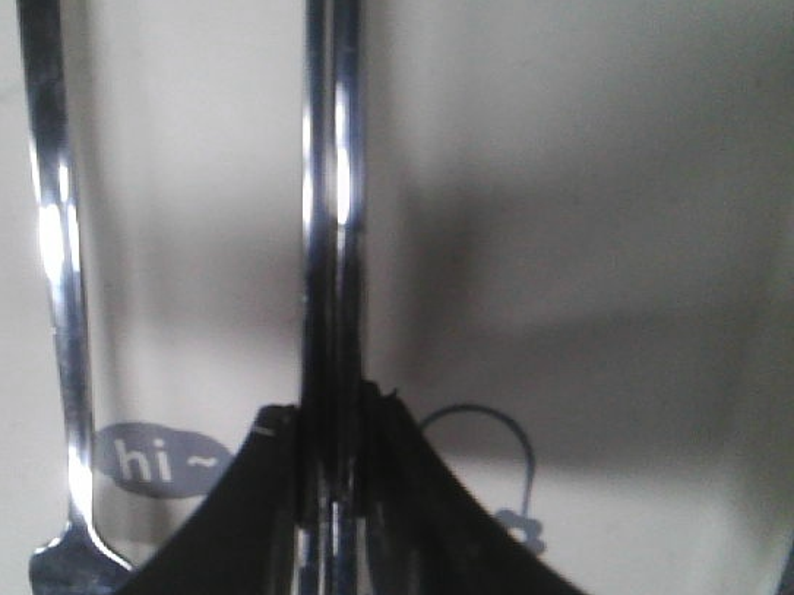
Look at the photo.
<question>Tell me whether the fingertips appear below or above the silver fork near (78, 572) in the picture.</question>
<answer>above</answer>
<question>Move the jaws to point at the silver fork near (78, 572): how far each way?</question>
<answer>5.1 centimetres left; 3.7 centimetres down</answer>
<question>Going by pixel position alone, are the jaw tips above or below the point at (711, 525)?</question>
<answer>above</answer>
